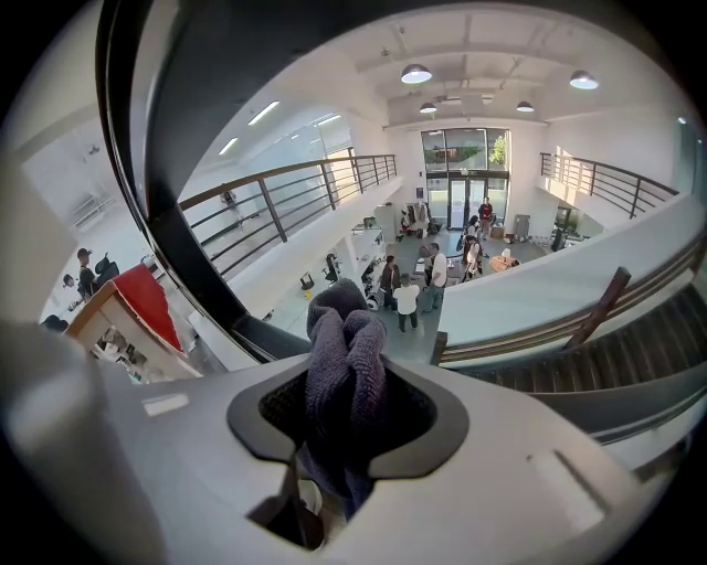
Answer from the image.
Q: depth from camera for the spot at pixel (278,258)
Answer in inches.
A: Roughly 68.7 inches from the viewpoint.
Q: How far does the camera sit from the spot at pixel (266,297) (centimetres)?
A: Its depth is about 157.6 centimetres.
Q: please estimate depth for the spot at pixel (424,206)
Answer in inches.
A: Roughly 247.3 inches from the viewpoint.
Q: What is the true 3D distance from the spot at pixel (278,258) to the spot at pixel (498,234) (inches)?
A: The distance is about 314.9 inches.
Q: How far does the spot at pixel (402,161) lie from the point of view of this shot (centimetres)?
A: Its depth is about 568.0 centimetres.
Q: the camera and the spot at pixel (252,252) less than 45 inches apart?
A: No
